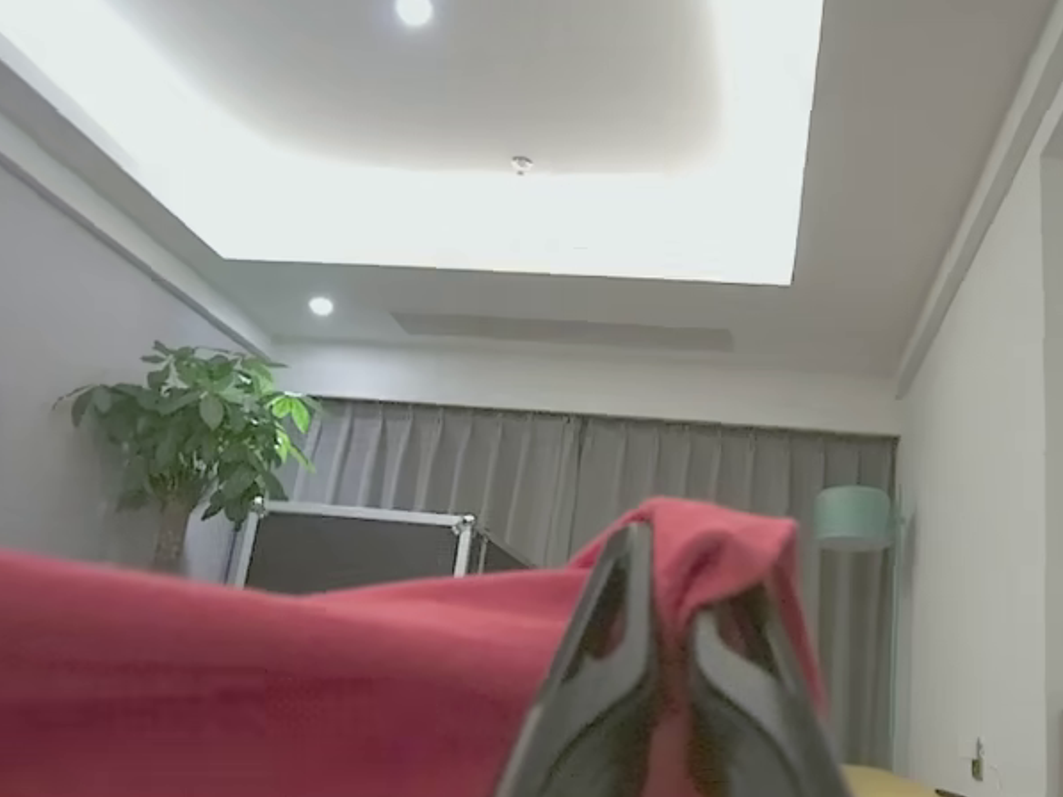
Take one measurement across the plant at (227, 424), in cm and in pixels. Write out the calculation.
Physical size ≈ 69.9 cm
Edge pixels: (121, 487), (286, 391)
Size in the image = √((286 − 121)² + (487 − 391)²) = 191 px
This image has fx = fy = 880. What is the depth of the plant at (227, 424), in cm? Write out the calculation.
Depth = focal length × physical size / size in the image = 880 × 69.9 / 191 = 322.1 cm
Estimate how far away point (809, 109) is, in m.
2.309
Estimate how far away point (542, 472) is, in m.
3.935
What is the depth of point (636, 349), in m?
3.990
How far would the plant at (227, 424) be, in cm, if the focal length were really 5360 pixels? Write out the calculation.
Depth = focal length × physical size / size in the image = 5360 × 69.9 / 191 = 1961.6 cm
